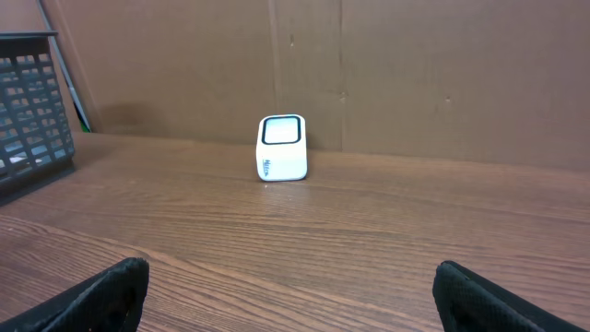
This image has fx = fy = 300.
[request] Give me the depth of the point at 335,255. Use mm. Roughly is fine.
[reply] Approximately 361 millimetres.
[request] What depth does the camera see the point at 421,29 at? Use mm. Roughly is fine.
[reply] Approximately 501 millimetres.
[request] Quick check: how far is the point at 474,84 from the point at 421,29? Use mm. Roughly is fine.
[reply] Approximately 130 millimetres.
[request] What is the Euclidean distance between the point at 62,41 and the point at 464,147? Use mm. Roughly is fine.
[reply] Approximately 1077 millimetres.
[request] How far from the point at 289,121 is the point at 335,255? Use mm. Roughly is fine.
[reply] Approximately 298 millimetres.
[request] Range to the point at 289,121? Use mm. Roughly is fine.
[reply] Approximately 580 millimetres.
